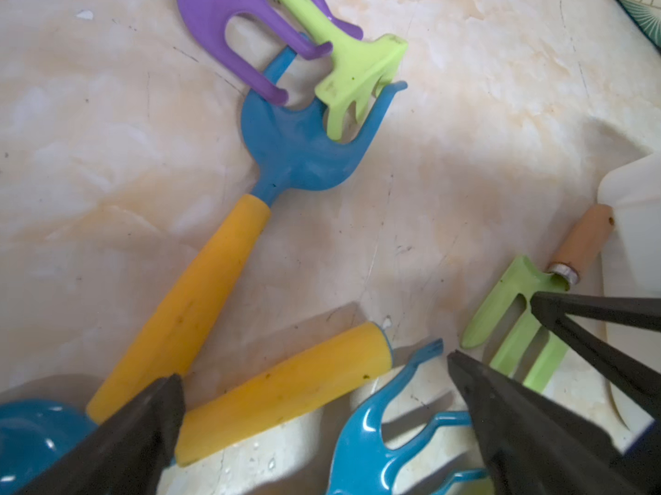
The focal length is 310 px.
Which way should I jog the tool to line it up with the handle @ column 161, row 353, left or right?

Left for the handle @ column 161, row 353.

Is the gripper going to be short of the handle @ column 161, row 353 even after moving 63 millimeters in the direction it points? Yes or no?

No

